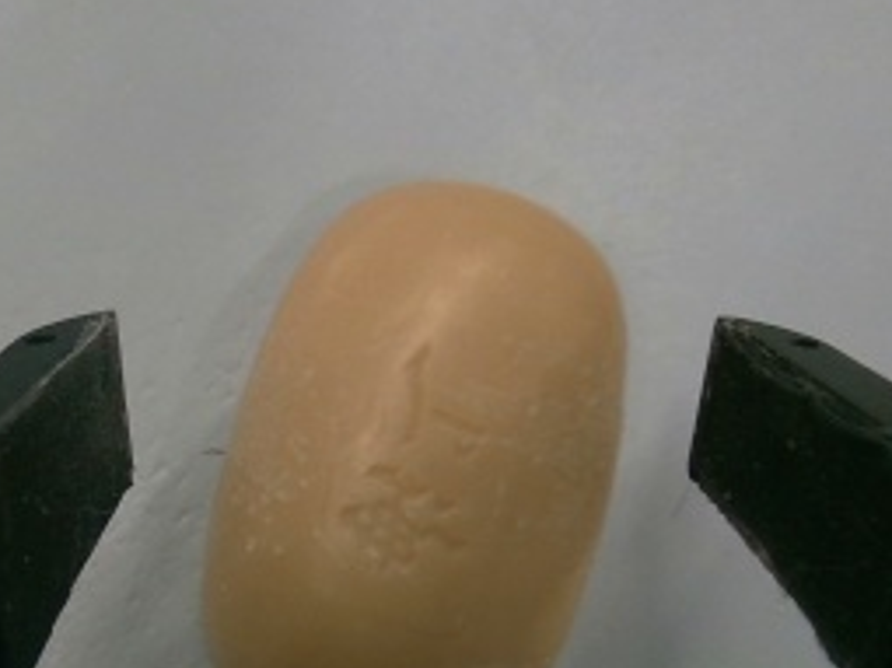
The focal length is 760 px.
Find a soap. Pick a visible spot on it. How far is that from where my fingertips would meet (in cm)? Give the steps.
Where the fingertips would meet: at (397, 345), depth: about 10.8 cm
Soap: at (411, 494), depth: about 10.6 cm
Forward = object depth - fingertip depth = 10.6 - 10.8 = -0.2 cm
Right of the fingertips: about 0.2 cm
Down from the fingertips: about 2.1 cm
Distance = sqrt(forward^2 + right^2 + down^2) = sqrt((-0.2)^2 + 0.2^2 + 2.1^2) = 2.1 cm
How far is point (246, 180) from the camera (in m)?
0.143
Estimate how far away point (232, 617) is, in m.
0.110
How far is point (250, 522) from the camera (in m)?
0.109
